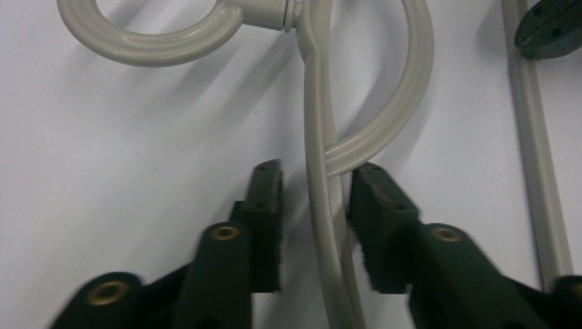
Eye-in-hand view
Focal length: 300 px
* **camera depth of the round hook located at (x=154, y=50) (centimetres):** 8.5
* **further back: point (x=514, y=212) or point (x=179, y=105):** point (x=179, y=105)
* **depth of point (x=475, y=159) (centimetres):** 12.1
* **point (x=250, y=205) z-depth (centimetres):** 7.5
